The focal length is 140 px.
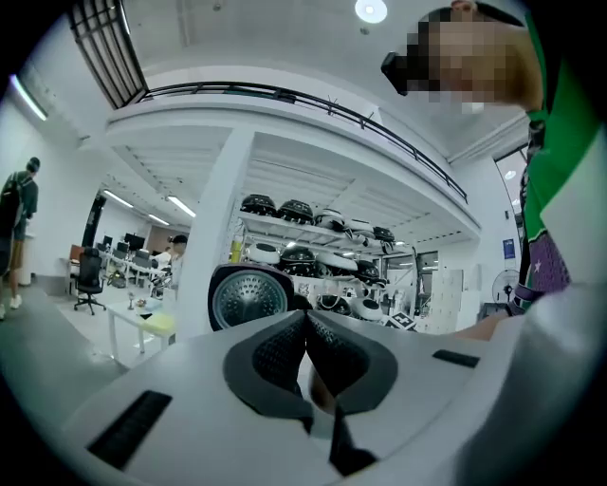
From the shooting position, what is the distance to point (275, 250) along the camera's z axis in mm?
1218

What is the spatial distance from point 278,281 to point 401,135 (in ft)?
13.365

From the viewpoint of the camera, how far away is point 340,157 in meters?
1.355

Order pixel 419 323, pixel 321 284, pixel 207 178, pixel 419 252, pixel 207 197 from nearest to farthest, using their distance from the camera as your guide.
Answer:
pixel 207 197, pixel 321 284, pixel 207 178, pixel 419 323, pixel 419 252

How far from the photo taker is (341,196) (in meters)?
2.473

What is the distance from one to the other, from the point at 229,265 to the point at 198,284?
64.5 centimetres

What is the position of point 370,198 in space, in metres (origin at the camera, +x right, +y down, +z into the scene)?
(1.235, -0.828, 2.470)

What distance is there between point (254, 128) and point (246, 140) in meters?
0.177

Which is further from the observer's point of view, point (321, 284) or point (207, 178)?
point (207, 178)

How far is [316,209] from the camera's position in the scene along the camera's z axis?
320.8cm

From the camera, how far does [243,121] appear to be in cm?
108.5

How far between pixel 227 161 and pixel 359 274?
1.538 meters

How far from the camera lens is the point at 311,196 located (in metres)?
2.703

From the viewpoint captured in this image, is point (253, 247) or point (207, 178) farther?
point (207, 178)

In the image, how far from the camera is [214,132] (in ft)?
3.584

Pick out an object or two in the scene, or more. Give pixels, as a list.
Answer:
- railed gallery [285, 93]

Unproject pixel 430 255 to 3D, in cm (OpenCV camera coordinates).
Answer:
(448.6, 45.5, 412.4)

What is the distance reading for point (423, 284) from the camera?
4112 millimetres
